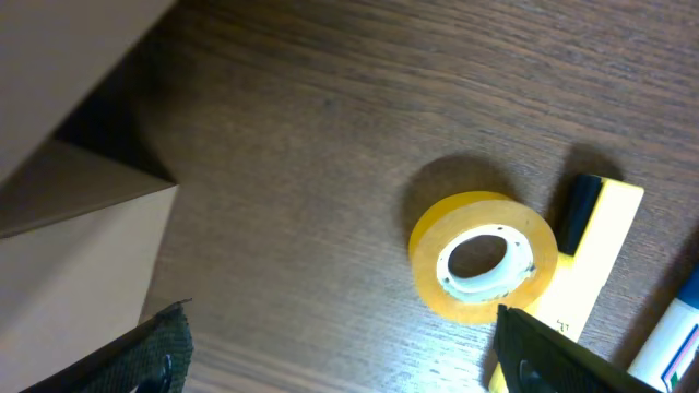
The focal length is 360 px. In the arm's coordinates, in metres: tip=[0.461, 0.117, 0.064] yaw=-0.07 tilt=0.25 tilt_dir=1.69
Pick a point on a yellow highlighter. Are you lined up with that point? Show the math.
Yellow highlighter: at (603, 200)
Where the gripper would land: (354, 242)
Error right in the picture ≈ 0.097 m
Error up in the picture ≈ 0.025 m
Picture right, in the arm's axes = (cos(yaw), sin(yaw)) = (cos(-0.07), sin(-0.07)) = (0.998, -0.070)
Picture up, in the arm's axes = (-sin(yaw), cos(yaw)) = (0.070, 0.998)
Move = error right · picture right + error up · picture up = 0.097 · (0.998, -0.070) + 0.025 · (0.070, 0.998) = (0.099, 0.018) m
New position = tip + move = (0.461, 0.117) + (0.099, 0.018) = (0.560, 0.135) m
Distance to move = √(0.099² + 0.018²) = 0.101 m
Lined up (within 0.02 m)? 0.101 ≥ 0.02, so no
